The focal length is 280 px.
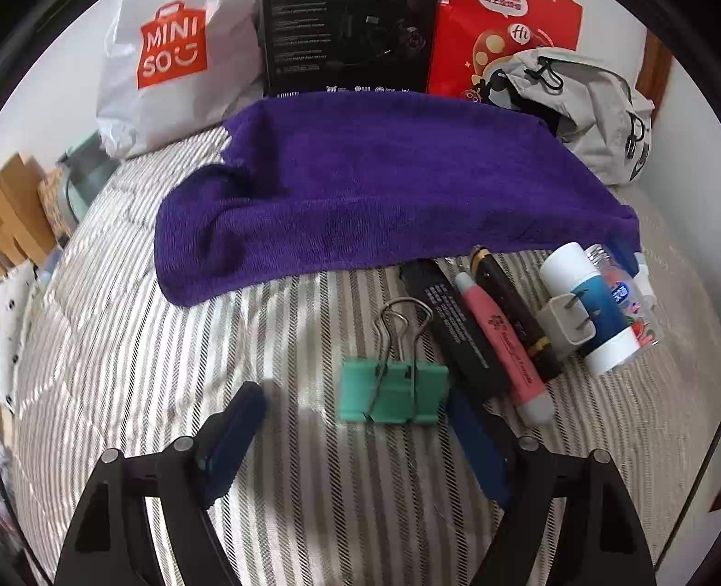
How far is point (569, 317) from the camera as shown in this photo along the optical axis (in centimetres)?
11.1

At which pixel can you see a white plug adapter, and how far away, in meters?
(565, 325), 0.109 meters

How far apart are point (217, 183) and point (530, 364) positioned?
0.614ft

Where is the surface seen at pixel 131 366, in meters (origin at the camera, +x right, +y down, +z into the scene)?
(-0.128, 0.038, 0.115)

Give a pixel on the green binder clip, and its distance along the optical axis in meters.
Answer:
(391,391), 0.105 meters

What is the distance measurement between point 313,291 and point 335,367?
0.140 ft

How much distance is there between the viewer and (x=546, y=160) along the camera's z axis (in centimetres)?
24.9

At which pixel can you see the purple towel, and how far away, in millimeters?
[383,189], 190 millimeters

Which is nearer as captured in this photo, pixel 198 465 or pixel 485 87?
pixel 198 465

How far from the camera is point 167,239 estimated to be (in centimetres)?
11.4

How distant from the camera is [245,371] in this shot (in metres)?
0.12

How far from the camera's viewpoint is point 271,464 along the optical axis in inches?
3.80

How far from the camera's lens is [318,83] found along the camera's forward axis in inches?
11.50

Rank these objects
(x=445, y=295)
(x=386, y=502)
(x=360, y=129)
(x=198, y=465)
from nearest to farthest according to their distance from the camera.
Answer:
(x=198, y=465)
(x=386, y=502)
(x=445, y=295)
(x=360, y=129)

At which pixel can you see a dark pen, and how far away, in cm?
(512, 309), 12.5 cm

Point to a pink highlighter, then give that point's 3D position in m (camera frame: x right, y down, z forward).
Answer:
[503, 346], at (0.067, 0.024, 0.119)

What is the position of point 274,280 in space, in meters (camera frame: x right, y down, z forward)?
(-0.047, -0.007, 0.149)

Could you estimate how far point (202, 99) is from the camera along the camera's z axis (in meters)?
0.23

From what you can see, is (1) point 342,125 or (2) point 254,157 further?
(1) point 342,125

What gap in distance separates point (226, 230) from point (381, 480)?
13.2 centimetres

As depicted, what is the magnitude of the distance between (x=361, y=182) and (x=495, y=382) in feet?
0.51

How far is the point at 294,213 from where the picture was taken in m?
0.13

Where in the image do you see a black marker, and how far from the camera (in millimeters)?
[457, 332], 124 millimeters
